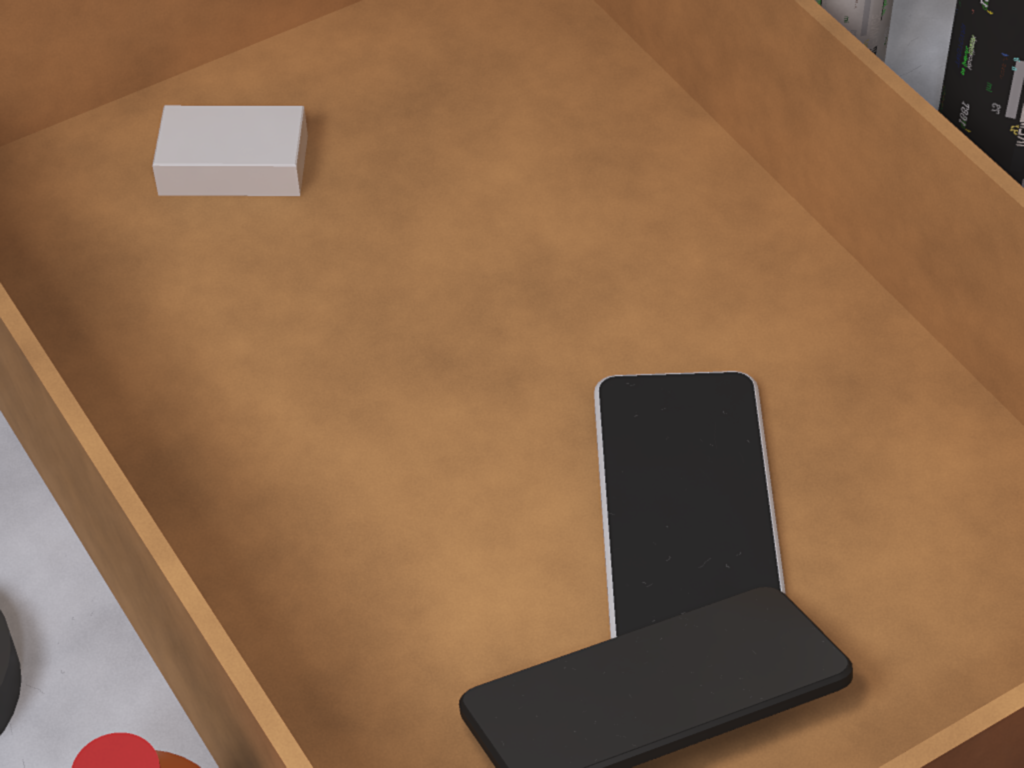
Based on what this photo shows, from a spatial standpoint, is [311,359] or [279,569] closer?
[279,569]

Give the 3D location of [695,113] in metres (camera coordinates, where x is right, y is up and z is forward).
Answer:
(0.096, 0.141, 1.149)

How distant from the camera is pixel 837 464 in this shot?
0.996m

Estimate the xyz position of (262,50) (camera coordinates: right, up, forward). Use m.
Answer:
(-0.135, 0.180, 1.189)

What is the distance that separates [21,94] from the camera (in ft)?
3.702

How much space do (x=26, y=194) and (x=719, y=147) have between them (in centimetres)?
35.4

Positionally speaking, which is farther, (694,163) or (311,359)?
(694,163)

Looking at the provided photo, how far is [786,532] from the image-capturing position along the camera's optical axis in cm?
97.1

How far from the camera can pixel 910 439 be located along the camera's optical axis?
1.004m

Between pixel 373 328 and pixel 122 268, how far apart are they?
13.2cm

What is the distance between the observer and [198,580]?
96.1 centimetres

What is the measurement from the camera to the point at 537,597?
37.46 inches

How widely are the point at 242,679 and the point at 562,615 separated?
19.6 cm

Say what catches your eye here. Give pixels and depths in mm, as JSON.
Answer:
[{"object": "phone", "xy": [658, 687], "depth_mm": 882}]

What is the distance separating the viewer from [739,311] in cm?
105.8

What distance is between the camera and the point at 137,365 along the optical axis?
1043mm

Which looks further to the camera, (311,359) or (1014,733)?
(311,359)

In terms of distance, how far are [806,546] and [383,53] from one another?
15.20 inches
